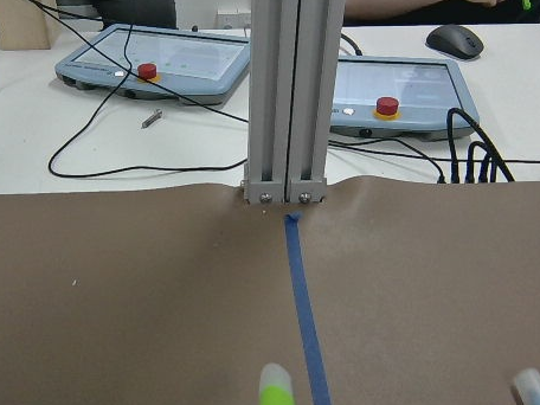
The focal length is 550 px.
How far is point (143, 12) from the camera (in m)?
1.210
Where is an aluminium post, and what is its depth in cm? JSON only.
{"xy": [287, 40], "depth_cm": 38.0}
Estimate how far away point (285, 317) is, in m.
0.364
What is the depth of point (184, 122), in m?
0.803
